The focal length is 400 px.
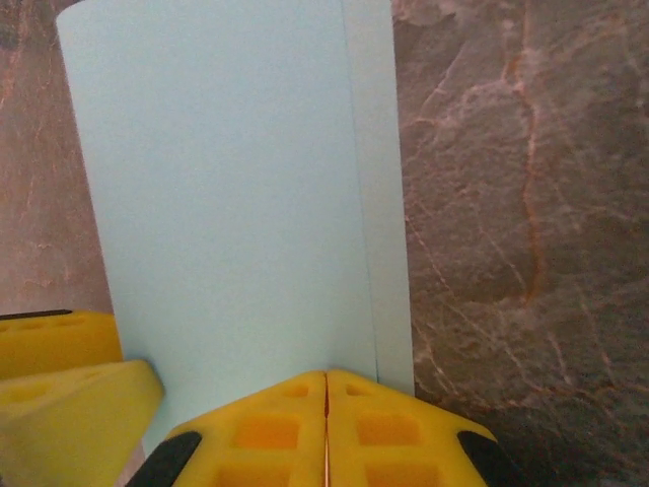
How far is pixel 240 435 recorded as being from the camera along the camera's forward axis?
0.068 meters

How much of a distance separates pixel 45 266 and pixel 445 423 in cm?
24.2

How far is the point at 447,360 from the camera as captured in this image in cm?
7.3

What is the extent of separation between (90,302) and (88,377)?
102 millimetres

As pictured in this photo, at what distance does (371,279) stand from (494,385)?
0.029m

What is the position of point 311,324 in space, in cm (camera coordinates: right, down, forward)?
(-0.4, 1.9, 9.0)

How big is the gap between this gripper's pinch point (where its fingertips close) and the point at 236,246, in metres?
0.041

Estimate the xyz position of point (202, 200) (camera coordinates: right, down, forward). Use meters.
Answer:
(-0.033, -0.010, 0.103)

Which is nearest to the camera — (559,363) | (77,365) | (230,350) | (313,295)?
(559,363)

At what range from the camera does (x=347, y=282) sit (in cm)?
8.3

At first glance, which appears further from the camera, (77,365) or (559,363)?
(77,365)

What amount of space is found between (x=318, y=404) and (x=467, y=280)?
35 mm

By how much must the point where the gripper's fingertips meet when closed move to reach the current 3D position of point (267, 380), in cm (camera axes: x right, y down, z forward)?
(-1.7, 0.2, 1.1)

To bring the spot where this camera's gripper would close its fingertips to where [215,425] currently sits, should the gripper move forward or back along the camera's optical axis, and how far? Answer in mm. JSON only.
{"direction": "back", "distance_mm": 28}

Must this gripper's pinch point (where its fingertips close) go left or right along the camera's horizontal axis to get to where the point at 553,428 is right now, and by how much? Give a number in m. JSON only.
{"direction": "right", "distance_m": 0.036}

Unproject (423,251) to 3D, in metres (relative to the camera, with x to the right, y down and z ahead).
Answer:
(0.017, 0.002, 0.072)

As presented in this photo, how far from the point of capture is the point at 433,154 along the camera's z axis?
0.220 feet

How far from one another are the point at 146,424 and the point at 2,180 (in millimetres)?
224

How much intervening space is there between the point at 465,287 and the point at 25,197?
0.822 ft

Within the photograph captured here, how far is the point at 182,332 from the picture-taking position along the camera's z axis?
12.1 cm

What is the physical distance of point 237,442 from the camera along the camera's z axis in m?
0.065

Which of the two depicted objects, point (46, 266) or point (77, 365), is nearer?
point (77, 365)

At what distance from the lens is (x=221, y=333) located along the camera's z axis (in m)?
0.110

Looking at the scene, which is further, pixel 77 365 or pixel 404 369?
pixel 77 365

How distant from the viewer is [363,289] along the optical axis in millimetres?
81

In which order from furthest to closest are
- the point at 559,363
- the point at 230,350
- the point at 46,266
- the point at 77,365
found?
the point at 46,266, the point at 77,365, the point at 230,350, the point at 559,363

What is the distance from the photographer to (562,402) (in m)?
0.062
